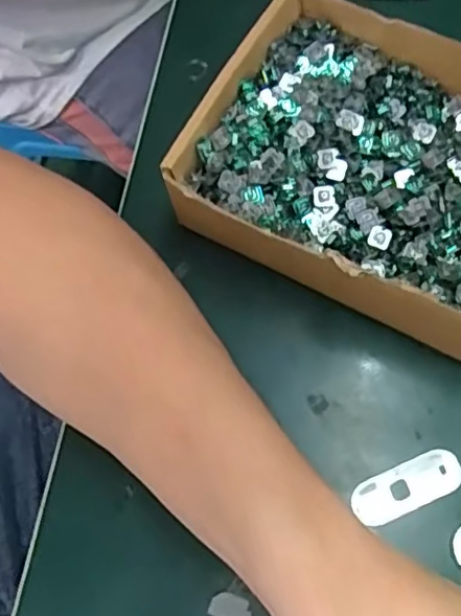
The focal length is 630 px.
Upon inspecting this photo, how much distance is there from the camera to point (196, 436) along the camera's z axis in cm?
21.4

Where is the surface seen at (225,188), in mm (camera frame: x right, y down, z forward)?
(-2, -55, 288)

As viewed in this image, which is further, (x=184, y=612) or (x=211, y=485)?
(x=184, y=612)

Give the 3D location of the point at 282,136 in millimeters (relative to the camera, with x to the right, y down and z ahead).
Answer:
(26, -85, 305)

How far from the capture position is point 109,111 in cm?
61.7

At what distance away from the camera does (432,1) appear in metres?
0.375

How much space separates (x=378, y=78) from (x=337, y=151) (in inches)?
2.03

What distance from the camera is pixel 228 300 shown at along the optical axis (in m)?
0.316

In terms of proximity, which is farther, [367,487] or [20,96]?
[20,96]

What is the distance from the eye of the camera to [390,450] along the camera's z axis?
281mm

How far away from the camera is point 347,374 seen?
11.55 inches

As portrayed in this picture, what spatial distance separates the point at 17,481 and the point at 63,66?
38.5 cm

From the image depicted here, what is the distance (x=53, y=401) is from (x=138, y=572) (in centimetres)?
8.0

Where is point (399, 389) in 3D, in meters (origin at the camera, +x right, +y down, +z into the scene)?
(0.078, 0.037, 0.289)

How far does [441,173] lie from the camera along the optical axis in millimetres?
305

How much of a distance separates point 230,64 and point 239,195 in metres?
0.068

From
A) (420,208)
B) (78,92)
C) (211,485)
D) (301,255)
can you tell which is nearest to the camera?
(211,485)

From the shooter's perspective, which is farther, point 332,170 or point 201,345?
point 332,170

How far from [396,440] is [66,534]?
0.148 meters

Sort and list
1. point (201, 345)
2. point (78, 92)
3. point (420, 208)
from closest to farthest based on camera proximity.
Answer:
1. point (201, 345)
2. point (420, 208)
3. point (78, 92)

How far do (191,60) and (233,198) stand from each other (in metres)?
0.129

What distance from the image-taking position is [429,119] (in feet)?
1.028

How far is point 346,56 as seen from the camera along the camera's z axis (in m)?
0.322
